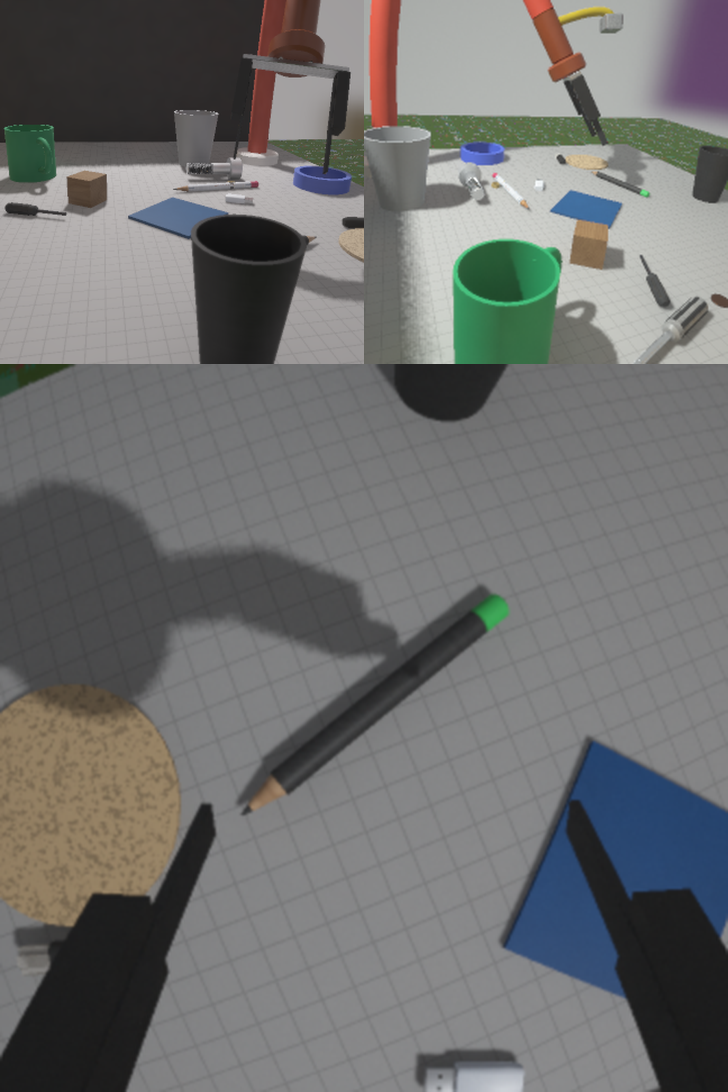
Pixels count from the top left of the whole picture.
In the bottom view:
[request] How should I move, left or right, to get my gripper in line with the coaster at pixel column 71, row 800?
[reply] The answer is left.
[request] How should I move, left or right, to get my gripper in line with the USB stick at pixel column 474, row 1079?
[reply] The answer is right.
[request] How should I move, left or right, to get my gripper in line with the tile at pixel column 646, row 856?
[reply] The answer is right.
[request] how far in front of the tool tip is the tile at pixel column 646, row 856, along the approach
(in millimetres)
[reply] Looks like 70 mm.
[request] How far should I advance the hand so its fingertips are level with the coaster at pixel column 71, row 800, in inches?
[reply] 2.5 in more.
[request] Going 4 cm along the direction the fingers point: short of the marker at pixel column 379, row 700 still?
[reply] Yes
